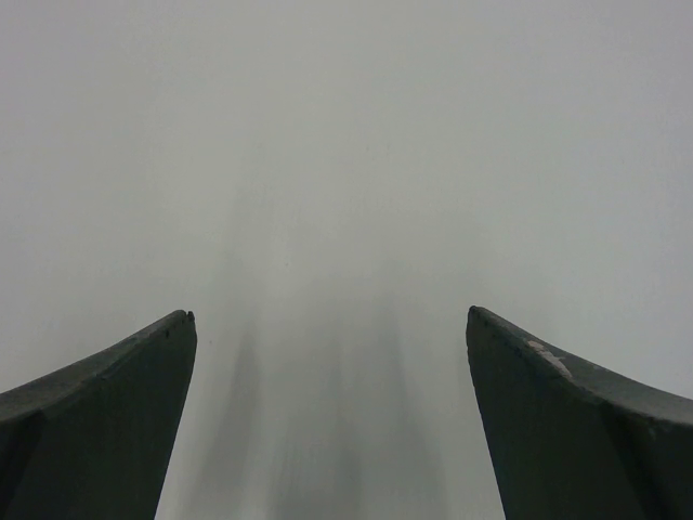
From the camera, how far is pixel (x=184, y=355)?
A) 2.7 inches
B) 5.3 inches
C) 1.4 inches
B)

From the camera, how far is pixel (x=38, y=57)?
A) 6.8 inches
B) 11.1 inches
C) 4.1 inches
B)

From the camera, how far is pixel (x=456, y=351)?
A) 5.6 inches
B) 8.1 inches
B)

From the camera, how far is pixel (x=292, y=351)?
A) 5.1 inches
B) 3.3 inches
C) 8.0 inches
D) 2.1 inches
C)

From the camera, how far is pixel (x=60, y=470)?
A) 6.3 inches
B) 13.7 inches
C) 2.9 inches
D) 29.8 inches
C)

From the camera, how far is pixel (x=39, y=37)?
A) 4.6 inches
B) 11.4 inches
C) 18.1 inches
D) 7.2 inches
B)

